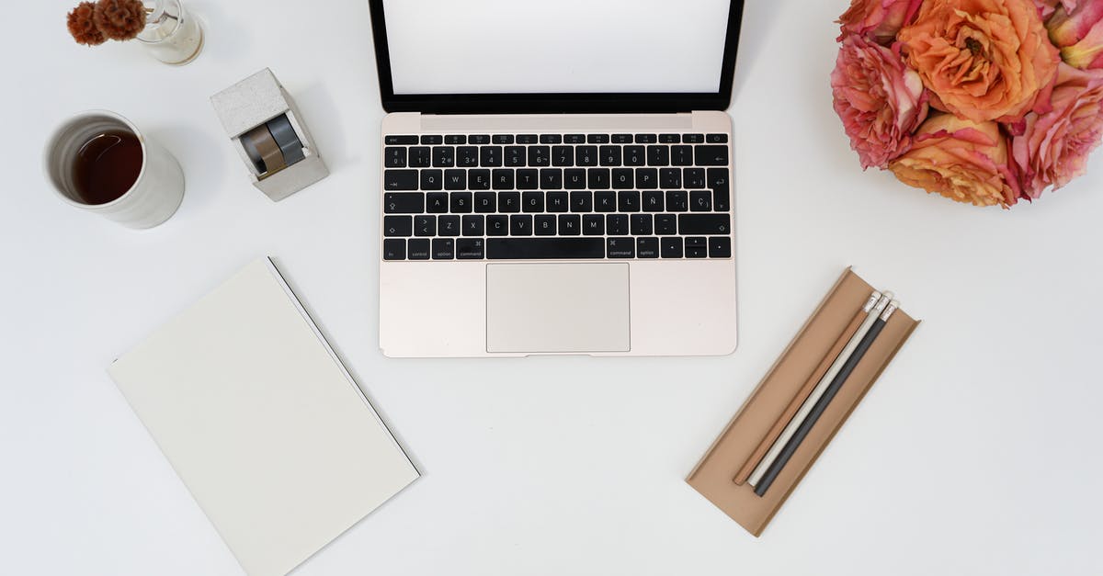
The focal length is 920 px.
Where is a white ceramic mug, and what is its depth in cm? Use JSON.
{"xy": [143, 190], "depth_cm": 68.7}
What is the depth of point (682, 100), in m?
0.72
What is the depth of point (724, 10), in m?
0.70
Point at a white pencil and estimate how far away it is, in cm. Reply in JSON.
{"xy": [820, 388], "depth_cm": 70.8}
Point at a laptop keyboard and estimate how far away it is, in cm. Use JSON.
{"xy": [558, 197], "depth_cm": 72.4}
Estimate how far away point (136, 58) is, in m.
0.75
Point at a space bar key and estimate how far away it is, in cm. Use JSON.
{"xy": [544, 248], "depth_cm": 71.9}
